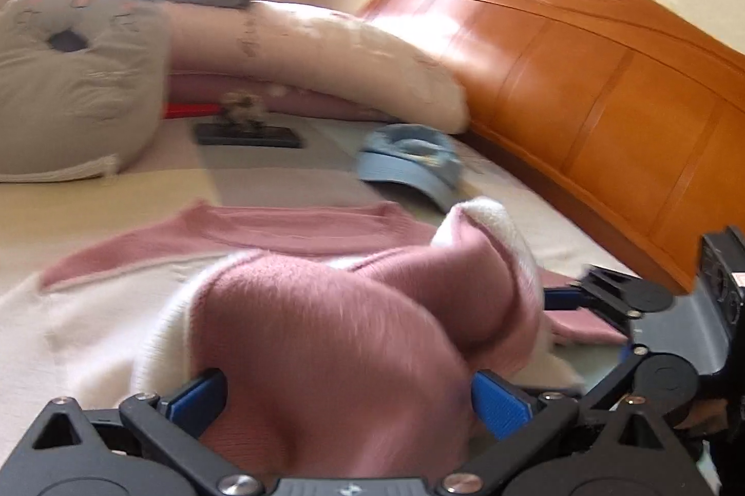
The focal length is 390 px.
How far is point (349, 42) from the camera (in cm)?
66.0
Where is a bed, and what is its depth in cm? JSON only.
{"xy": [262, 183], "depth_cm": 41.8}
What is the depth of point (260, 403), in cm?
13.9
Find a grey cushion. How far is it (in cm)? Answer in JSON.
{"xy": [57, 91], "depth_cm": 28.7}
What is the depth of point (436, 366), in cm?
14.0
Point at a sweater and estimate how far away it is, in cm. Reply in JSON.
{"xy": [334, 347], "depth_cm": 13.3}
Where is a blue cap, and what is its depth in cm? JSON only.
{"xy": [411, 162], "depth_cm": 51.9}
